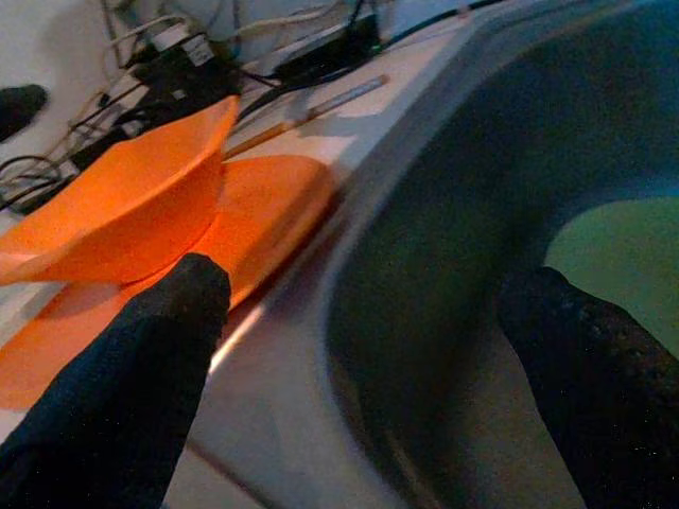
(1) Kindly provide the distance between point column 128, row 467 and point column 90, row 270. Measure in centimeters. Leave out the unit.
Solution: 20.8
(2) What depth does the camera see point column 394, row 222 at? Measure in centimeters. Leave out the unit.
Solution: 24.3
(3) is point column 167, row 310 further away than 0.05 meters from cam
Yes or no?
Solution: Yes.
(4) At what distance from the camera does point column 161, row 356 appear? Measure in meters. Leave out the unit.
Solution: 0.070
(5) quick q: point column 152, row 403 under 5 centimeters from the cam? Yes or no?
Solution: No.
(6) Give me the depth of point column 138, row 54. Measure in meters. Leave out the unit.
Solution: 0.620
